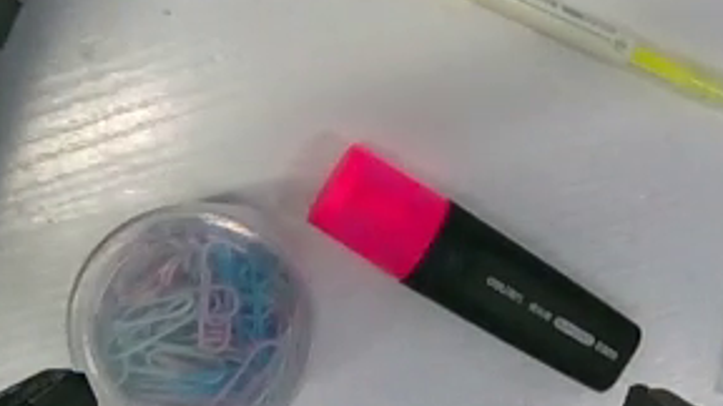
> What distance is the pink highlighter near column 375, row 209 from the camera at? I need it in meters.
0.270 meters
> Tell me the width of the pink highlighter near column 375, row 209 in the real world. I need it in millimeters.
26 millimeters
